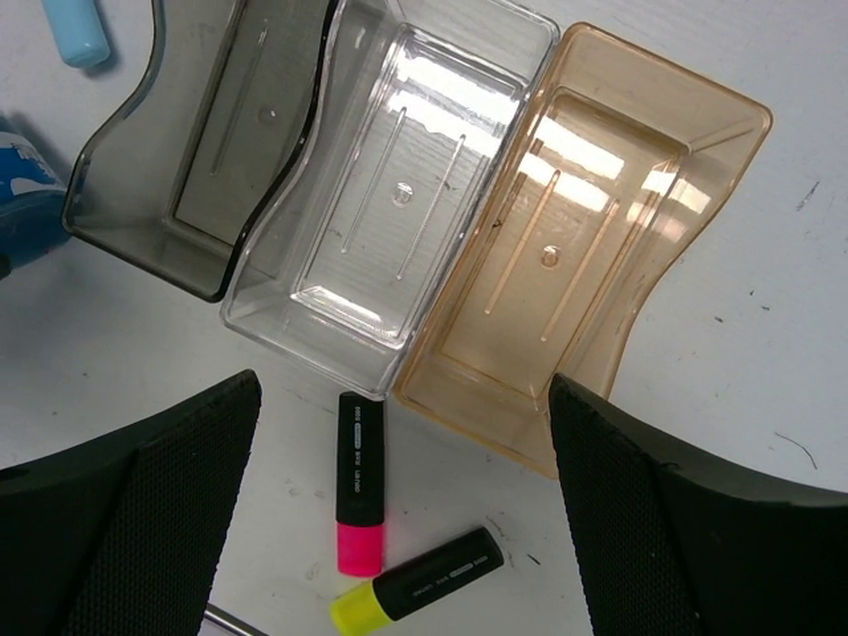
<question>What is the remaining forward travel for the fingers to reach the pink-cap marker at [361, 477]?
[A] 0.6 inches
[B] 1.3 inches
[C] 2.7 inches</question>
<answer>B</answer>
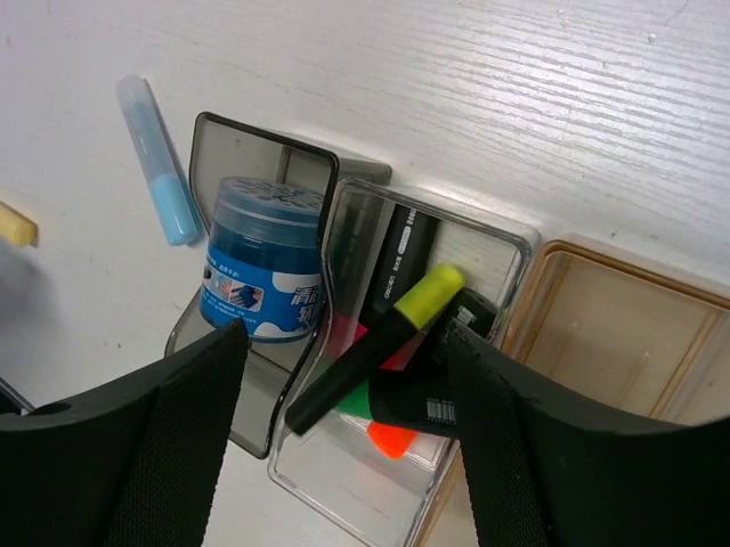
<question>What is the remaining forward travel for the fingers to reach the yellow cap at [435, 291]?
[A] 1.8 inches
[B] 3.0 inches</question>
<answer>A</answer>
